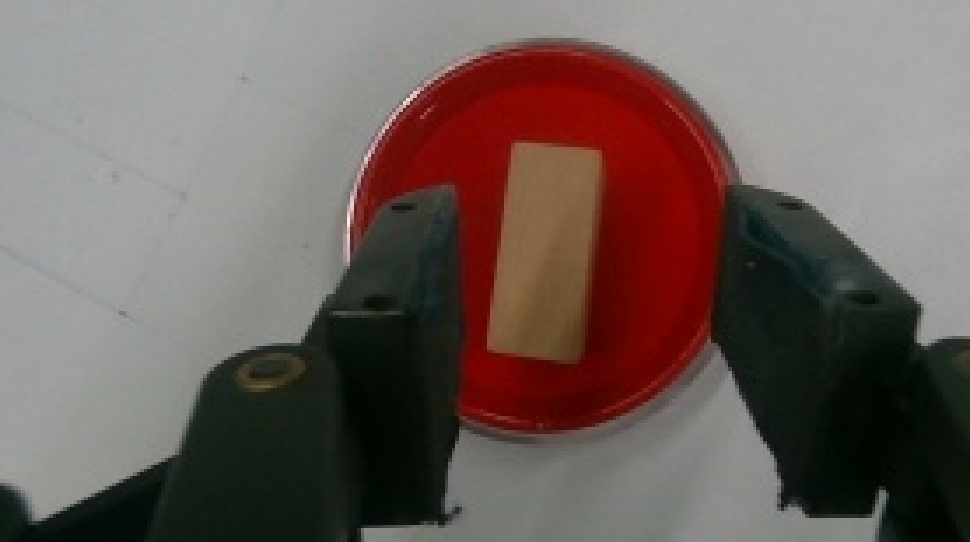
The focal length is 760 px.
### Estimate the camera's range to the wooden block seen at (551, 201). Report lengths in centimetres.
~13 centimetres

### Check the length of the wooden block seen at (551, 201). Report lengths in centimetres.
~4 centimetres

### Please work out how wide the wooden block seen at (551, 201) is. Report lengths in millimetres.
~16 millimetres

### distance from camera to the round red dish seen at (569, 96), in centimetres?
~15 centimetres

